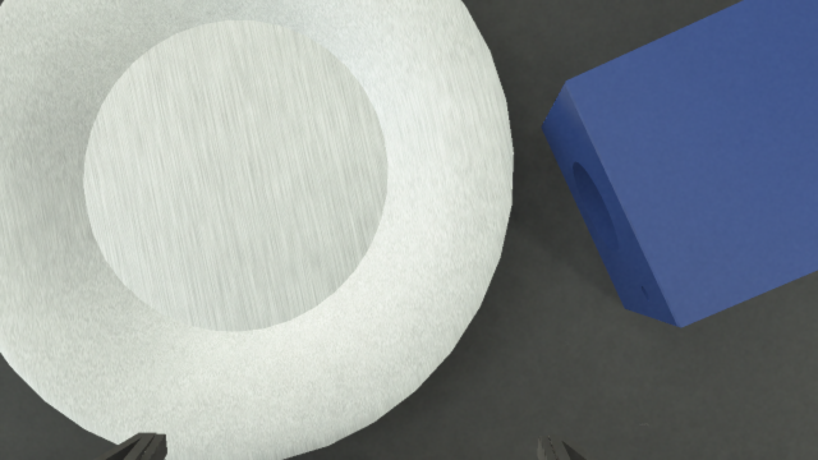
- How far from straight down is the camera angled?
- 6 degrees
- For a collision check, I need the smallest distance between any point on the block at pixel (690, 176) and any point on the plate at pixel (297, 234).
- 1.1 cm
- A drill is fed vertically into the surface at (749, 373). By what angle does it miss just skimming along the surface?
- 90 degrees
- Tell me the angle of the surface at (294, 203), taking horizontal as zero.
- 0 degrees
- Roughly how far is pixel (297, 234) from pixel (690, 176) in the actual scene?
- 12.3 cm
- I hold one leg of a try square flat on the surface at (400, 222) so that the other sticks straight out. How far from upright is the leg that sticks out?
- 23 degrees
